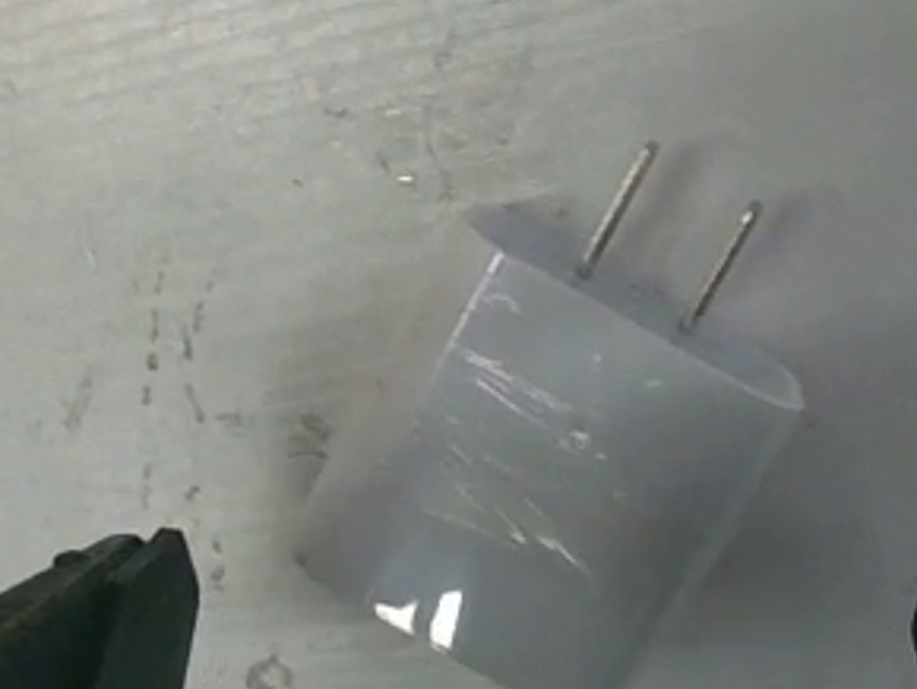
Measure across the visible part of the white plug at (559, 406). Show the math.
True span ~ 3.9 cm
Edge pixels: (415, 319), (737, 513)
Span in the image = sqrt((737 - 415)**2 + (513 - 319)**2) = 376 px
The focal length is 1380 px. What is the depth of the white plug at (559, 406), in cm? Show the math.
Distance from the camera = focal length * true span / span in the image = 1380 * 3.9 / 376 = 14.3 cm
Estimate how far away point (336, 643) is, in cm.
17.8
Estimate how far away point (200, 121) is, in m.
0.16
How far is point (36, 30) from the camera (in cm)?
16.1
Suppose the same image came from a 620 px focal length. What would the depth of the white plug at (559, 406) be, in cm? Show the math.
Distance from the camera = focal length * true span / span in the image = 620 * 3.9 / 376 = 6.4 cm
